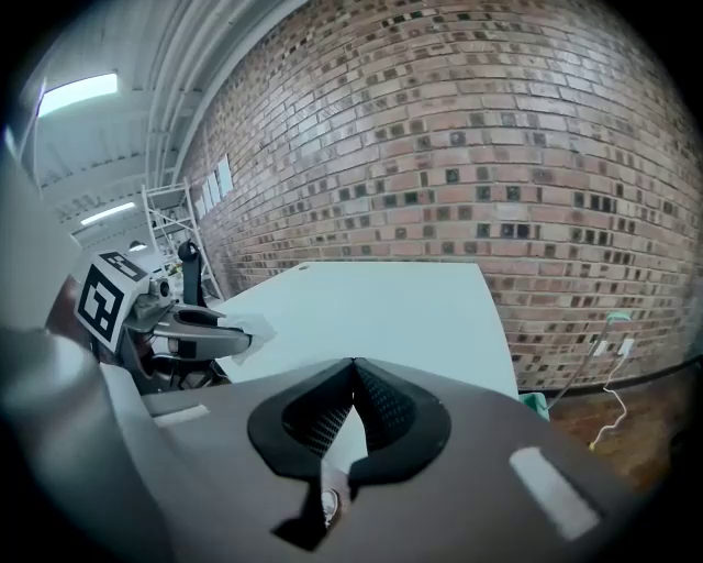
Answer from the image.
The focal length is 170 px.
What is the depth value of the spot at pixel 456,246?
514 millimeters.

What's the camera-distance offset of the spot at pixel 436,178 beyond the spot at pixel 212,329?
322 millimeters.

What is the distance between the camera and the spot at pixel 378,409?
72 millimeters.

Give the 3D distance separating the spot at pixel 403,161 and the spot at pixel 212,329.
653 millimeters.

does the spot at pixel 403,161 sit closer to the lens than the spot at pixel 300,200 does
Yes.

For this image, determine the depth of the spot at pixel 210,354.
127 millimeters.

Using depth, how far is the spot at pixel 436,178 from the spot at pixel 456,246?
238 millimeters.

